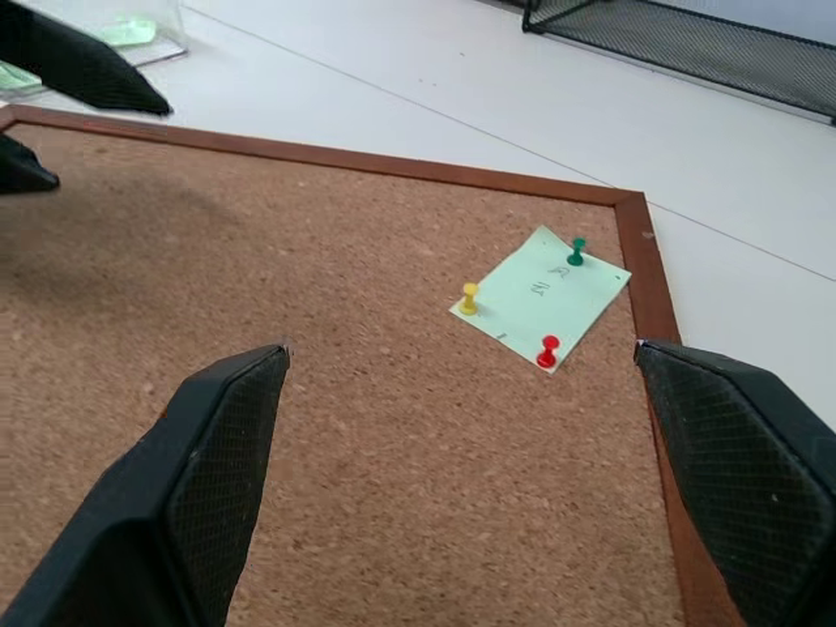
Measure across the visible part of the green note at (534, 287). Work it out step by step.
Physical span ≈ 5.1 cm
Opposite edges: (503, 261), (586, 330)
Span in pixels = √((586 − 503)² + (330 − 261)²) = 108 px
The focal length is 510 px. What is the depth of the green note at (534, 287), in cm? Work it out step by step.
Distance from the camera = focal length × physical span ÷ span in pixels = 510 × 5.1 ÷ 108 = 24.1 cm
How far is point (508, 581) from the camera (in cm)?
14.3
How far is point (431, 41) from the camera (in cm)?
46.3
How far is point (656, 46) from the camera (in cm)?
47.0
